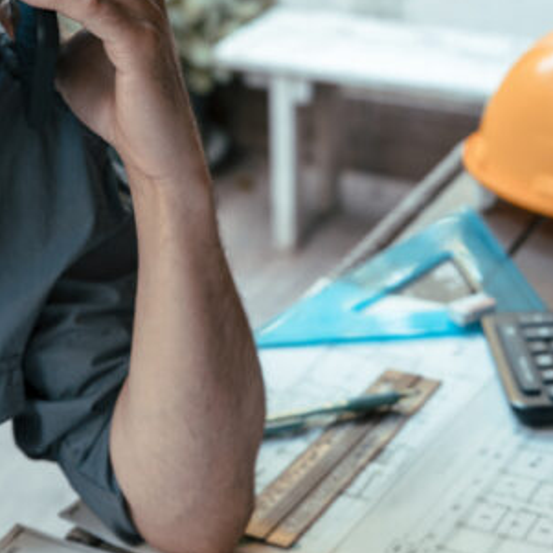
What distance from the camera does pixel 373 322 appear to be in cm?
161

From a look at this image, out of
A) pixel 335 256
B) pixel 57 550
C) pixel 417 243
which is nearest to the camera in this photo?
pixel 57 550

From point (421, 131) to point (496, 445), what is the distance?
9.08ft

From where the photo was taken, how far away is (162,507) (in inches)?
48.1

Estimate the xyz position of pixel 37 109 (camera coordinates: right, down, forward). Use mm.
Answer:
(-222, -155, 1310)

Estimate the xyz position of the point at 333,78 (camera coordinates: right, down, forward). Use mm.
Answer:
(142, -492, 3519)

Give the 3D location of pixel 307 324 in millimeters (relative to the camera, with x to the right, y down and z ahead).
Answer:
(35, 53, 1602)

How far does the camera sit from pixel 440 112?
4.04m

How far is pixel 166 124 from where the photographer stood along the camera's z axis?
1259mm

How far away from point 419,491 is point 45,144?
0.47m

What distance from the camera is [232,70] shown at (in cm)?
420

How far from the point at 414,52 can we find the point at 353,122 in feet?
1.96

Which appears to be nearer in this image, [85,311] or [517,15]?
[85,311]

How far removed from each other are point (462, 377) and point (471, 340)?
0.09 m

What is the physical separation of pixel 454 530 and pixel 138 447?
0.94 ft

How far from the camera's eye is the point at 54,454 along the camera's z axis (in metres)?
1.36

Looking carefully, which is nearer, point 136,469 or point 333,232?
point 136,469

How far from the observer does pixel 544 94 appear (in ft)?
5.98

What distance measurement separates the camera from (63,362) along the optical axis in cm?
132

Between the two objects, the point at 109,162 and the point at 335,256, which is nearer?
the point at 109,162

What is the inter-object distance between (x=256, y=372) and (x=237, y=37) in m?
2.53

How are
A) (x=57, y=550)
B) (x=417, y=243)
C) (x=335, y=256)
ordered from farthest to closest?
(x=335, y=256), (x=417, y=243), (x=57, y=550)

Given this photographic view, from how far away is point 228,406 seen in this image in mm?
1272
